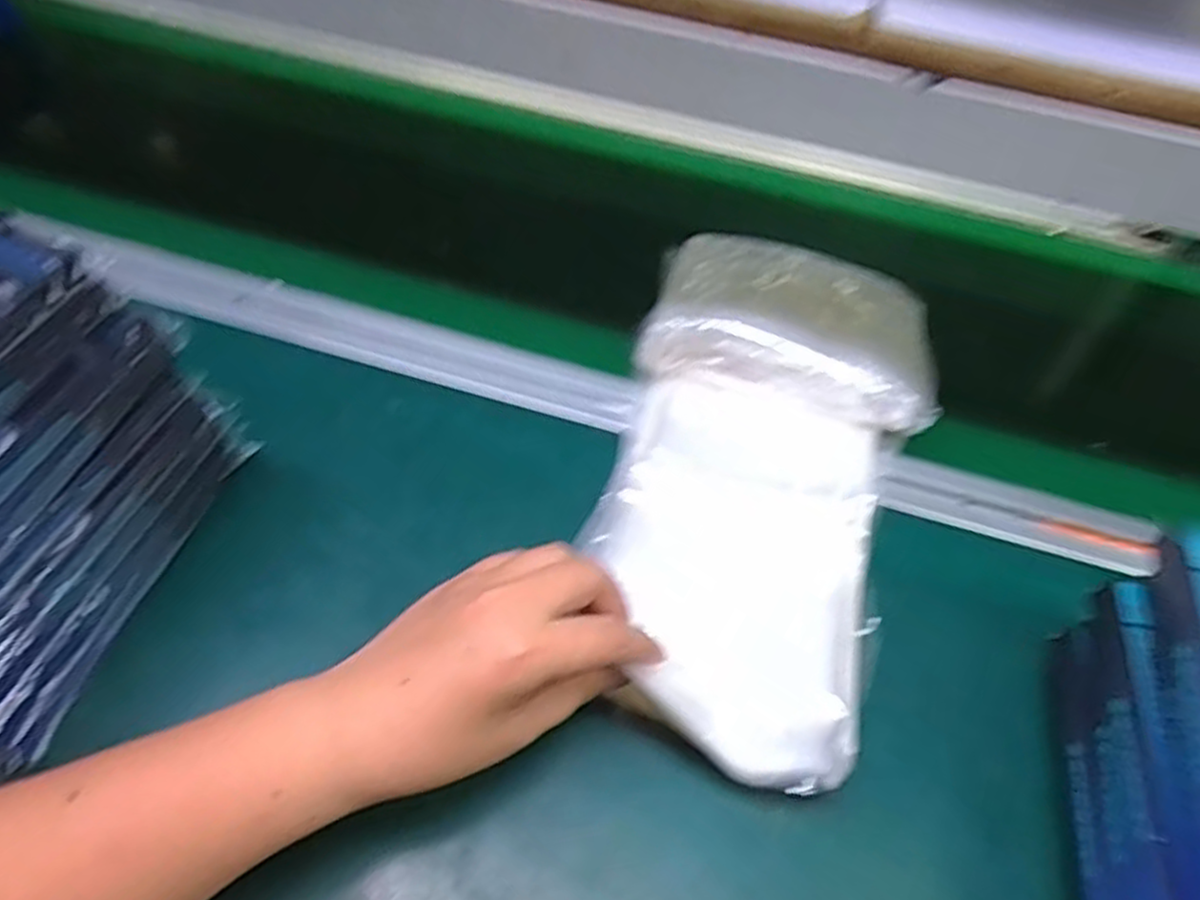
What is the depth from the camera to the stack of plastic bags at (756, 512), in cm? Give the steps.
Edges: (844, 260), (724, 775)
Real size parallel to the image plane ≈ 29.6 cm
Size in the image = √((844 − 724)² + (775 − 260)²) = 529 px
Focal length ≈ 760 px
Distance = focal length × real size / size in the image = 760 × 29.6 / 529 = 42.5 cm
